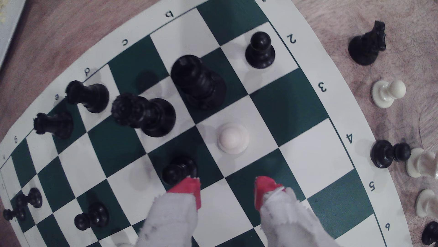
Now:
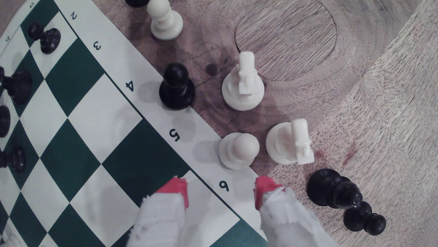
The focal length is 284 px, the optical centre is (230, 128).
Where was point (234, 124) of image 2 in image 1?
[405, 186]
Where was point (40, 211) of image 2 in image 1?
[203, 230]
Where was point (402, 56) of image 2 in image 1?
out of view
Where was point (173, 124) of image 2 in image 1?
[373, 179]
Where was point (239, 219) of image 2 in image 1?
out of view
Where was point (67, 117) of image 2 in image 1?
[278, 148]
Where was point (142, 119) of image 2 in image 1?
[353, 169]
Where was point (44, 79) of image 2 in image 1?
[247, 94]
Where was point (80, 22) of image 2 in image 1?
[300, 50]
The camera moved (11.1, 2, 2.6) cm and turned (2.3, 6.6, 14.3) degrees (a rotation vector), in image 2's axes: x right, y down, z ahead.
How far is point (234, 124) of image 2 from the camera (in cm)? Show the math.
Same point in image 1: (405, 186)
Lens distortion: too large to triangulate
Depth by eye ≈ 14.6 cm
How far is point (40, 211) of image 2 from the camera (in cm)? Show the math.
Same point in image 1: (203, 230)
Lens distortion: too large to triangulate
Depth by eye ≈ 14.0 cm
